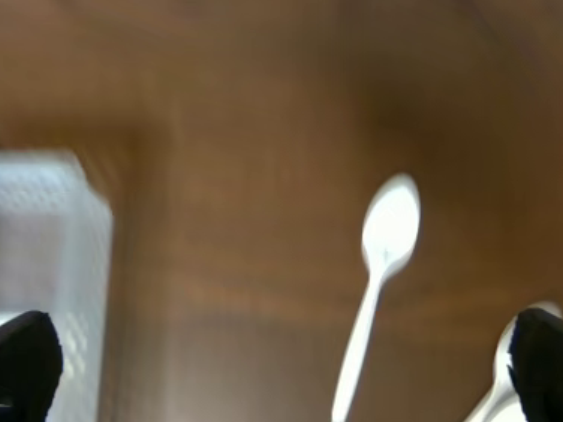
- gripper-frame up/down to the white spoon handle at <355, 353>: Down 7.1 in.
